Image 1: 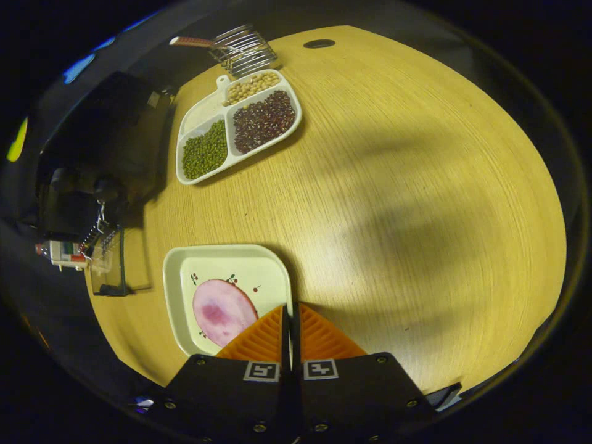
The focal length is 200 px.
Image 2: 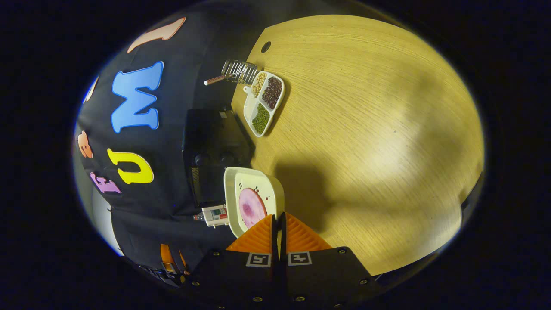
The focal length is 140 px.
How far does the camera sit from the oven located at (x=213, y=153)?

313 mm

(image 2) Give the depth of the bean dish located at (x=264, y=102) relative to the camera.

292 mm

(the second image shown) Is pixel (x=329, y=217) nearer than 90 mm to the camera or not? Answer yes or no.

no

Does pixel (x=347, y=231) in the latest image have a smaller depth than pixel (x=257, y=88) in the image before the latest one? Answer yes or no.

yes

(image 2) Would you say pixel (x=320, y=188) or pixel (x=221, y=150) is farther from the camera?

pixel (x=221, y=150)

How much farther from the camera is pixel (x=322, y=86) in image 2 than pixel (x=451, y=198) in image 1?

59 mm

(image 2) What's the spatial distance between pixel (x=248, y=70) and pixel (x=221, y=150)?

266 mm

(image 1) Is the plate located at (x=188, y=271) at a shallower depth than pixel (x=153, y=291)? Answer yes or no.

yes

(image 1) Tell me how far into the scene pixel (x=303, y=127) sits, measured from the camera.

167 mm

